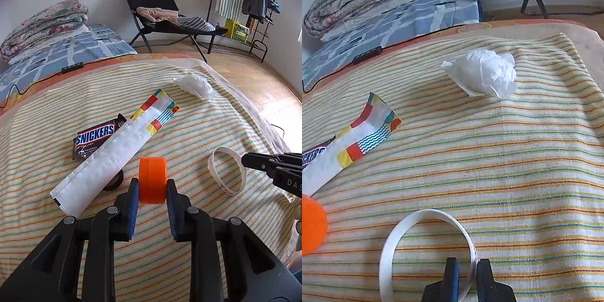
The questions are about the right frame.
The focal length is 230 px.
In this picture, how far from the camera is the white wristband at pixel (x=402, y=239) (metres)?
0.138 metres.
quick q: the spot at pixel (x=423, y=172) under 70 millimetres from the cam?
No.
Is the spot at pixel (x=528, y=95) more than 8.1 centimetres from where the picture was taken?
Yes.
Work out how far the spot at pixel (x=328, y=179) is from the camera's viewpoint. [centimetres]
18.1 centimetres.
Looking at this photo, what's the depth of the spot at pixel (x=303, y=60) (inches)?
42.0 inches.
